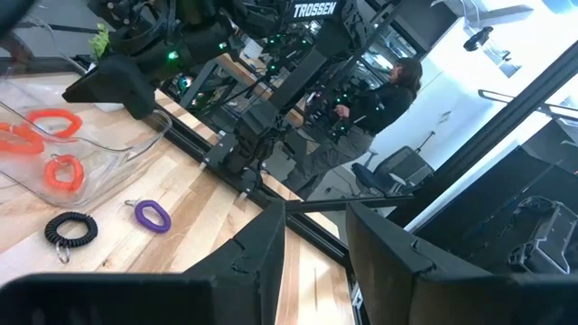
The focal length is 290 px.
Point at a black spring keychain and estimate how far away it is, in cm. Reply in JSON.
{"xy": [65, 217], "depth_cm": 33.6}
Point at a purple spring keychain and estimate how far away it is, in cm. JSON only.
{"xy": [147, 203], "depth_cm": 43.6}
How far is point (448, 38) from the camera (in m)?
3.873
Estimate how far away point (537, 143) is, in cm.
314.5
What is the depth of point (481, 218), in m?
2.324
